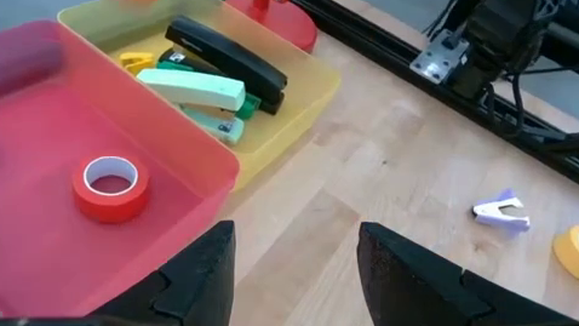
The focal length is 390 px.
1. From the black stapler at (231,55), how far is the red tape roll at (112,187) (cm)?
19.5 cm.
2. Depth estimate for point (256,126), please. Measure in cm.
44.9 cm.
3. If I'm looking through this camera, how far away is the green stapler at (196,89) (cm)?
37.7 cm.
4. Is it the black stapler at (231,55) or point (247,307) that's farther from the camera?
The black stapler at (231,55).
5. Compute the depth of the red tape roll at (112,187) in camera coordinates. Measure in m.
0.336 m.
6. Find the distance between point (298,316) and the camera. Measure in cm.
31.4 cm.
